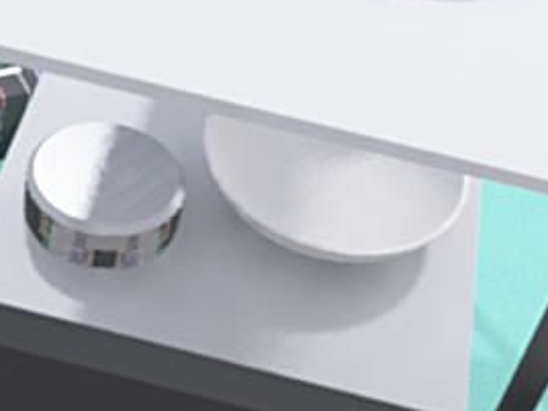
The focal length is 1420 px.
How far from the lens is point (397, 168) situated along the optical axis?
2.799ft

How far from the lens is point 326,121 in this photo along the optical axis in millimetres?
534

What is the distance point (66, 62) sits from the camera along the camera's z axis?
531 millimetres

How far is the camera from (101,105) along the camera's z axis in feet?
2.806

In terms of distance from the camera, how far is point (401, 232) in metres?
0.815
